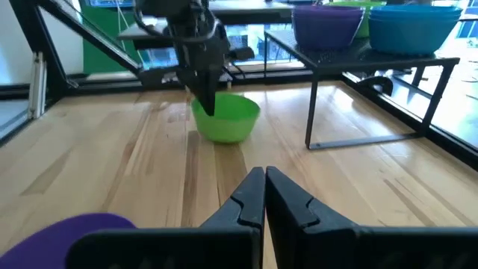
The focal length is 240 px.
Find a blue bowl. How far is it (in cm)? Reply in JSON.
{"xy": [405, 37], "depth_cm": 34.2}
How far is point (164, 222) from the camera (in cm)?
27.5
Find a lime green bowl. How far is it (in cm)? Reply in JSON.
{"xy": [226, 128], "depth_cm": 38.2}
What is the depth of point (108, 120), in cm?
49.0
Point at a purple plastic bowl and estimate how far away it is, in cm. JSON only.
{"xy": [321, 33], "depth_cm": 39.3}
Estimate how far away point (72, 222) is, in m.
0.226
